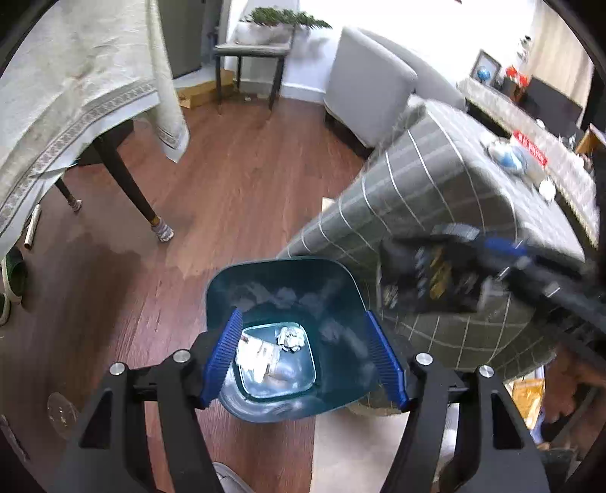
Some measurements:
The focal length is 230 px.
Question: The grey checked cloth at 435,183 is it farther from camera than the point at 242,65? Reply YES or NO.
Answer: NO

